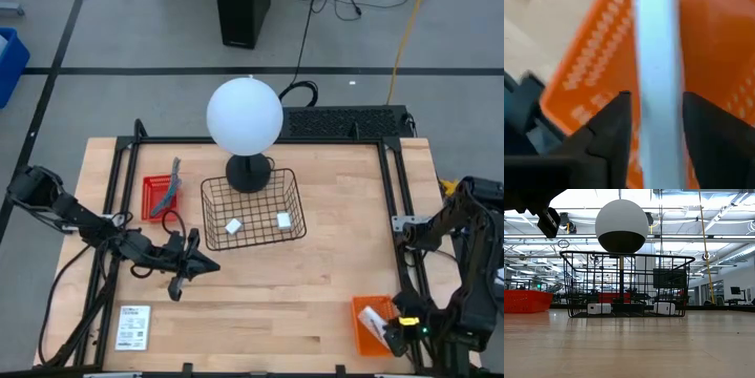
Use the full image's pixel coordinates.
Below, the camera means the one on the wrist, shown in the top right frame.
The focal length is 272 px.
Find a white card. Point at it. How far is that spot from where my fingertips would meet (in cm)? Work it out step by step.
Where the fingertips would meet: at (655, 102), depth ≈ 10.9 cm
White card: at (653, 12), depth ≈ 11.2 cm
Ahead = object depth − fingertip depth = 11.2 − 10.9 = 0.3 cm
Right of the fingertips ≈ -0.1 cm
Down from the fingertips ≈ -3.6 cm
Straight-line distance = √(ahead² + right² + down²) = √(0.3² + (-0.1)² + (-3.6)²) = 3.6 cm
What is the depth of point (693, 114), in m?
0.090
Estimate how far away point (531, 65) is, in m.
0.254
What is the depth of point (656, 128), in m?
0.109
